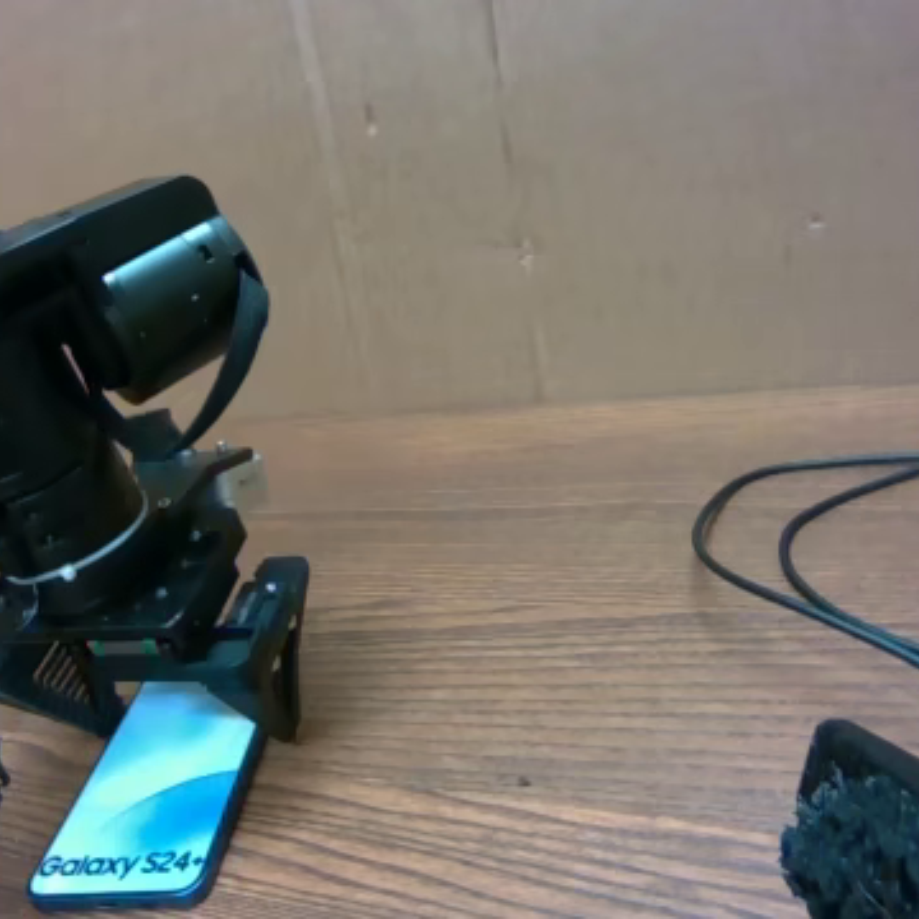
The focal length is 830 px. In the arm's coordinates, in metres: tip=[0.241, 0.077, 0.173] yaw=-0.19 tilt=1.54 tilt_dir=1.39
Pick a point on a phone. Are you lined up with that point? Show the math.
Phone: at (136, 851)
Where the gripper would land if it went straight down: below the picture
Offset right in the picture ~ -0.143 m
Offset up in the picture ~ 0.148 m
Picture right, in the arm's axes = (cos(yaw), sin(yaw)) = (cos(-0.19), sin(-0.19)) = (0.982, -0.189)
Picture up, in the arm's axes = (-sin(yaw), cos(yaw)) = (0.189, 0.982)
Move = offset right * picture right + offset up * picture up = -0.143 * (0.982, -0.189) + 0.148 * (0.189, 0.982) = (-0.112, 0.172) m
New position = tip + move = (0.241, 0.077) + (-0.112, 0.172) = (0.129, 0.249) m
Length of the move = sqrt((-0.112)**2 + 0.172**2) = 0.205 m
Lined up (within 0.02 m)? 0.205 >= 0.02, so no
